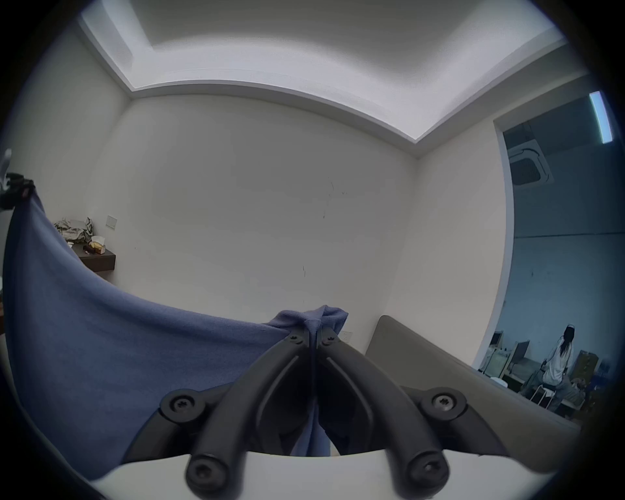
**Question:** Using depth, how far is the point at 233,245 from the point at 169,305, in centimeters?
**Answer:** 72.5 cm

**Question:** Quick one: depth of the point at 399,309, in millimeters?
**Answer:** 1163 mm

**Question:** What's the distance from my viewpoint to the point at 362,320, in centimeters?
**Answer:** 129.8 cm

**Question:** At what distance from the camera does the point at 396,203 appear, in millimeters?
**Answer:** 1338 mm

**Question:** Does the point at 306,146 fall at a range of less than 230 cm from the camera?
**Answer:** yes

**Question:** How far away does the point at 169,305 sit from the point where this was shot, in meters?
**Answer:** 1.097 m

